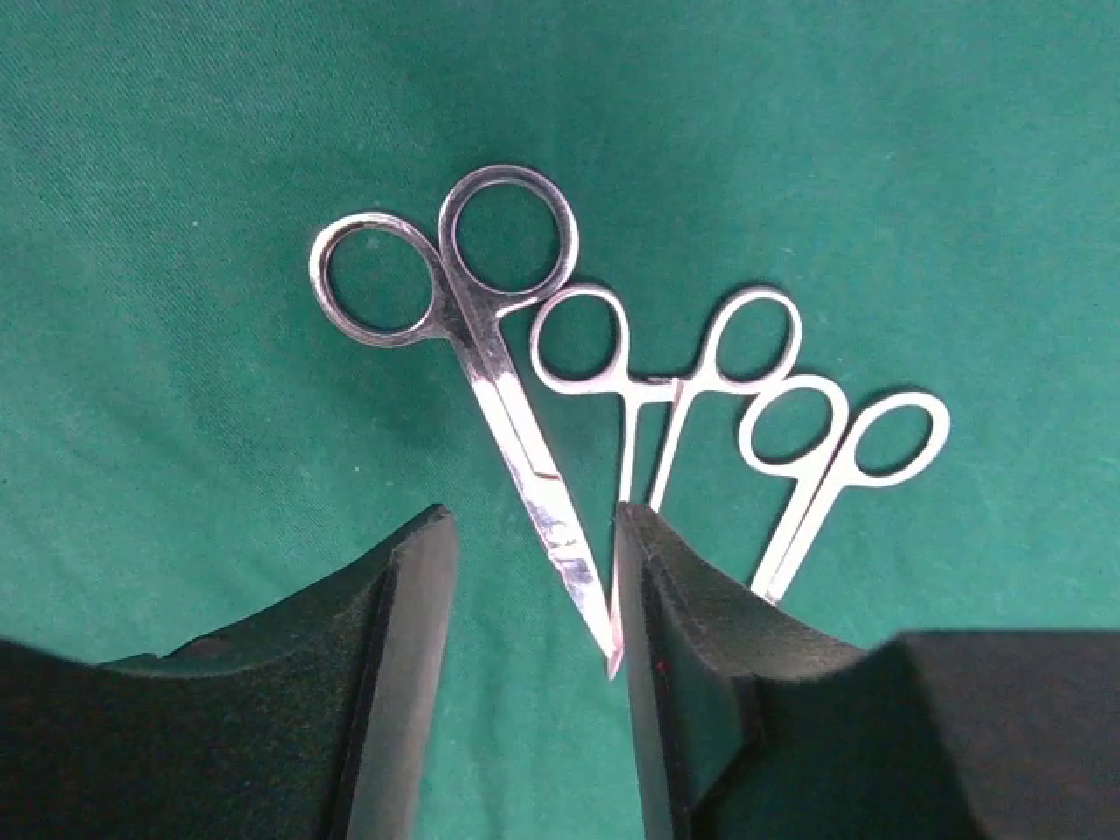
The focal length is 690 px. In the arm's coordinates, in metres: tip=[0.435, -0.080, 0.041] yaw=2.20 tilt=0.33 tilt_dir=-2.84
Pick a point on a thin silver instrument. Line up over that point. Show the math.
Thin silver instrument: at (464, 314)
Going straight down, the gripper lands at: (527, 467)
Error right in the picture ≈ -0.012 m
Error up in the picture ≈ 0.040 m
Picture right, in the arm's axes = (cos(yaw), sin(yaw)) = (cos(2.20), sin(2.20)) = (-0.589, 0.808)
Picture up, in the arm's axes = (-sin(yaw), cos(yaw)) = (-0.808, -0.589)
Move = error right * picture right + error up * picture up = -0.012 * (-0.589, 0.808) + 0.040 * (-0.808, -0.589) = (-0.025, -0.033) m
New position = tip + move = (0.435, -0.080) + (-0.025, -0.033) = (0.410, -0.113) m
Length of the move = sqrt((-0.025)^2 + (-0.033)^2) = 0.041 m
Lined up before moving (within 0.02 m)? 0.041 >= 0.02, so no
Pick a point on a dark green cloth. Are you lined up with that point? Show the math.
Dark green cloth: at (900, 161)
Going straight down, the gripper lands at: (527, 467)
Error right in the picture ≈ 0.075 m
Error up in the picture ≈ 0.068 m
Picture right, in the arm's axes = (cos(yaw), sin(yaw)) = (cos(2.20), sin(2.20)) = (-0.589, 0.808)
Picture up, in the arm's axes = (-sin(yaw), cos(yaw)) = (-0.808, -0.589)
Move = error right * picture right + error up * picture up = 0.075 * (-0.589, 0.808) + 0.068 * (-0.808, -0.589) = (-0.099, 0.021) m
New position = tip + move = (0.435, -0.080) + (-0.099, 0.021) = (0.336, -0.059) m
Length of the move = sqrt((-0.099)^2 + 0.021^2) = 0.101 m
Lined up (within 0.02 m)? 0.101 >= 0.02, so no
